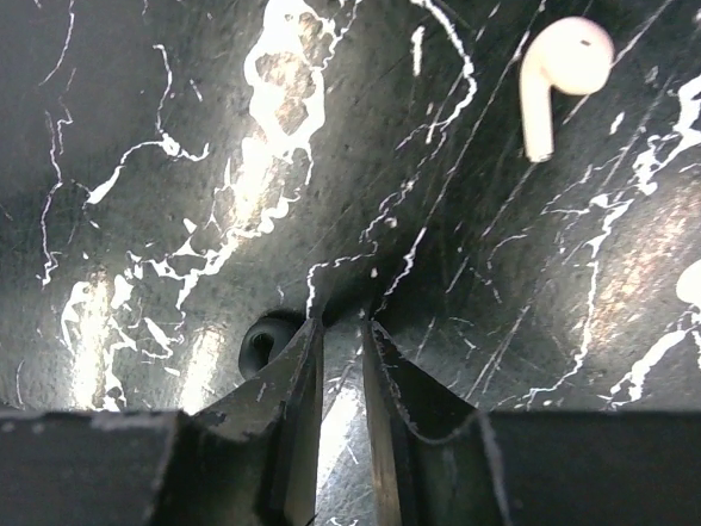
Depth-wise, of the spot at column 451, row 365 and the spot at column 677, row 161, the nearer is the spot at column 677, row 161.
The estimated depth of the spot at column 663, row 88 from the camera is 10.9 cm.
From the look of it, the spot at column 262, row 313 is 15.8 cm from the camera.
The direct distance between the spot at column 677, row 161 and the spot at column 451, row 365 works out to 8.3 cm.
The Euclidean distance from the spot at column 663, row 88 to the spot at column 221, row 149 measures 11.6 cm.
Seen from the camera, the spot at column 253, row 149 lies at a depth of 13.7 cm.
Between the spot at column 321, row 453 and the spot at column 221, row 149, the nearer to the camera turns out to be the spot at column 221, row 149.
